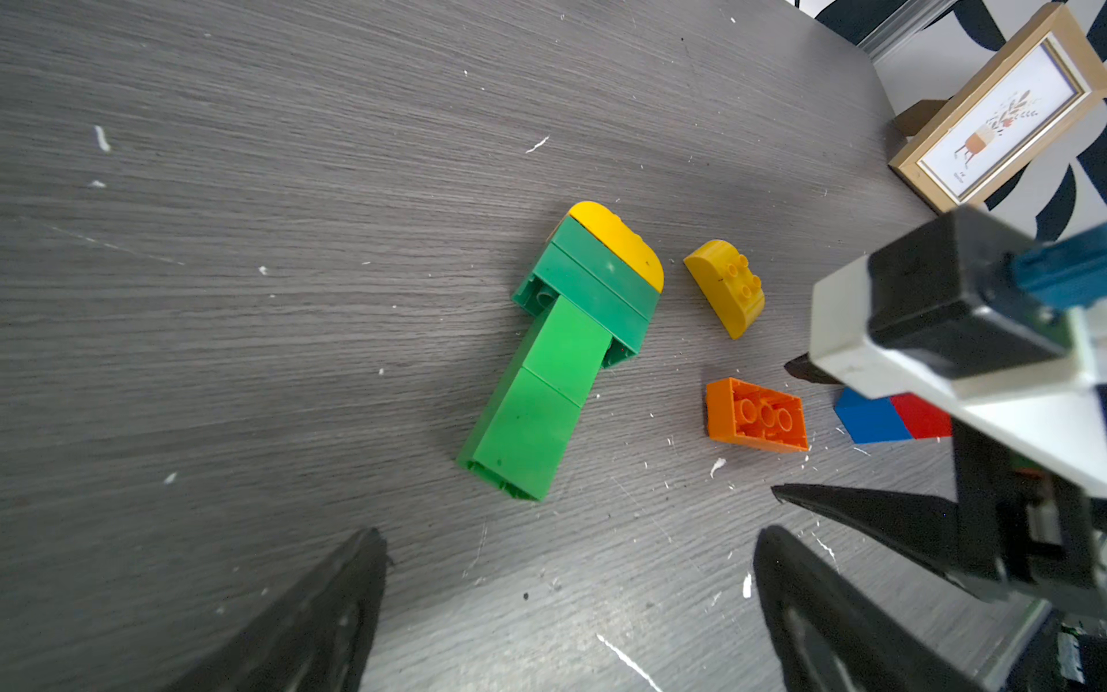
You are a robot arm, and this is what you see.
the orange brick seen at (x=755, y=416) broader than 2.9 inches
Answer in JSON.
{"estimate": false}

